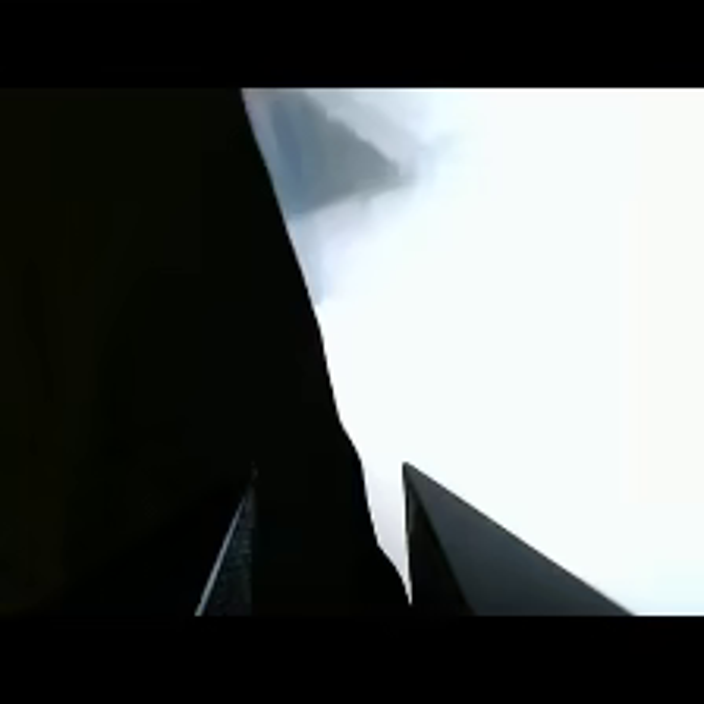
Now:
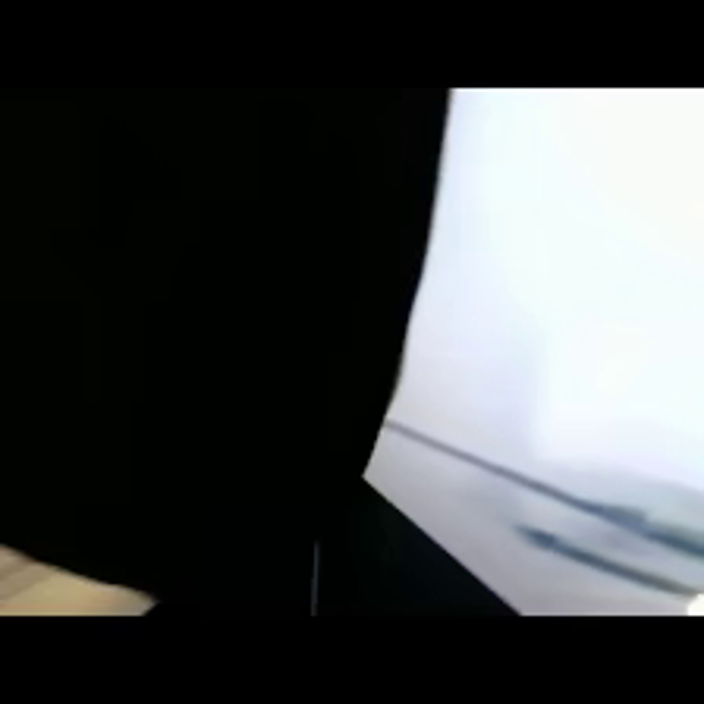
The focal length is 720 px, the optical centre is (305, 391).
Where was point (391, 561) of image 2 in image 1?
on the gripper
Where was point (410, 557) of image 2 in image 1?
on the gripper
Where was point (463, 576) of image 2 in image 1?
on the gripper
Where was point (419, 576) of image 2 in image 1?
on the gripper
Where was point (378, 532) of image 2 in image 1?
on the gripper
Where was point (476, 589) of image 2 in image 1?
on the gripper
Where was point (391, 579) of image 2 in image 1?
on the gripper
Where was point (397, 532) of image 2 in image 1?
on the gripper
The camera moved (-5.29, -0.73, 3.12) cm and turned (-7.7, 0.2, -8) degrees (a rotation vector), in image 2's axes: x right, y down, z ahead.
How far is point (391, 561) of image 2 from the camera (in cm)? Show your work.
In image 1: it moves with the camera, so can't triangulate
Depth ≈ 11.6 cm
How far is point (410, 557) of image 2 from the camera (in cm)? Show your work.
In image 1: it moves with the camera, so can't triangulate
Depth ≈ 11.7 cm
